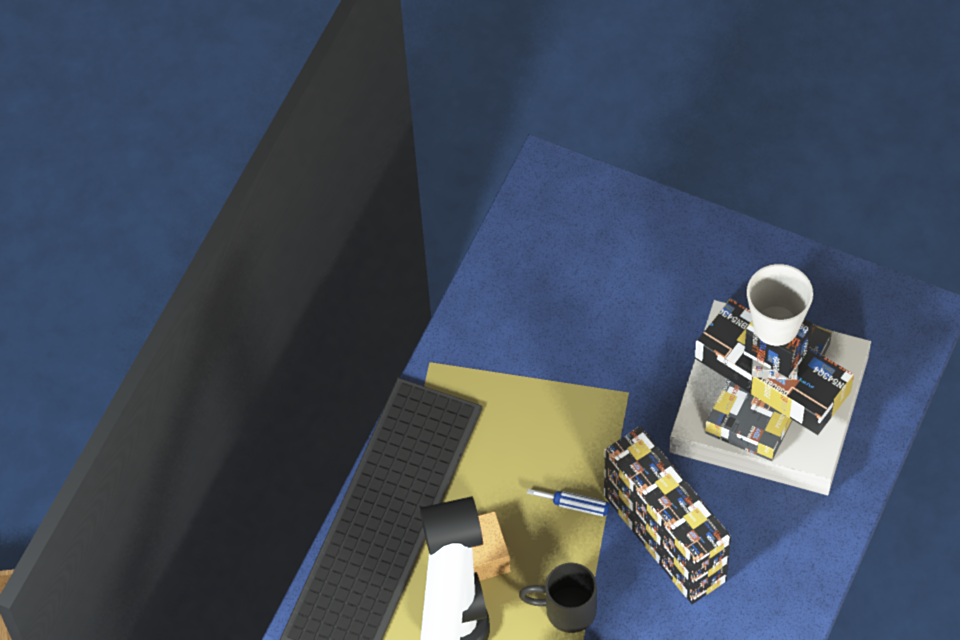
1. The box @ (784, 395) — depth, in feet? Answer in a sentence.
The box @ (784, 395) appears at a camera distance of 13.6 ft.
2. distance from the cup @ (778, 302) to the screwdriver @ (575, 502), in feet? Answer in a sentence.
In the real scene, the cup @ (778, 302) and the screwdriver @ (575, 502) are separated by 1.3 ft, point to point.
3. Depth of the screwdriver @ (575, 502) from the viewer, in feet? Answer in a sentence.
From where the picture was taken, the screwdriver @ (575, 502) is about 13.8 ft away.
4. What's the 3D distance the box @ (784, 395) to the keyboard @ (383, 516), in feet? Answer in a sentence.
Going straight from the box @ (784, 395) to the keyboard @ (383, 516) covers 1.9 ft.
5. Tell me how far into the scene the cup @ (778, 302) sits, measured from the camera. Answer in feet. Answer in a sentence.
Relative to the camera, the cup @ (778, 302) sits at a depth of 13.4 ft.
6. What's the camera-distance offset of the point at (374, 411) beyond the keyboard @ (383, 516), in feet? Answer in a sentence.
The extra depth of the point at (374, 411) over the keyboard @ (383, 516) is 2.9 ft.
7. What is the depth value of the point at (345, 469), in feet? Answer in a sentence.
Relative to the camera, the point at (345, 469) sits at a depth of 16.7 ft.
